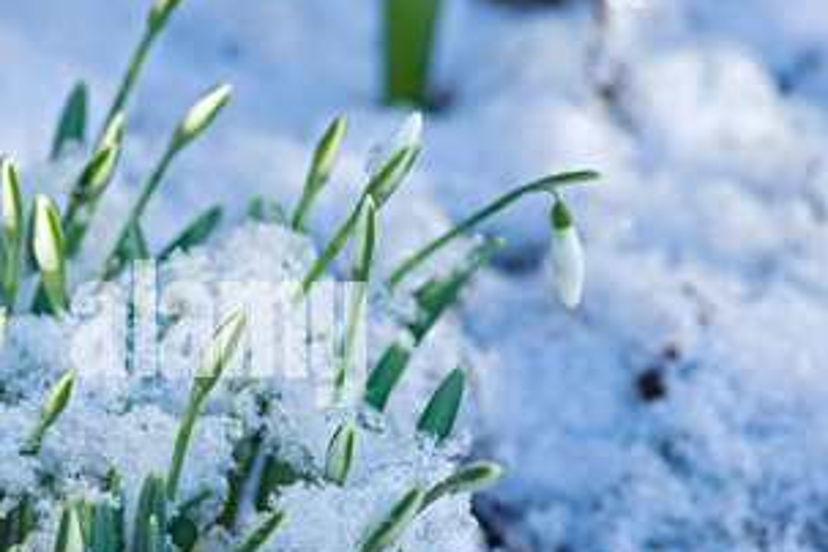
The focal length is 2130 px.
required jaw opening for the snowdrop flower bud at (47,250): 0.005 m.
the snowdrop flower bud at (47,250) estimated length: 0.022 m.
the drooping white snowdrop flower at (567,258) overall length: 0.020 m.
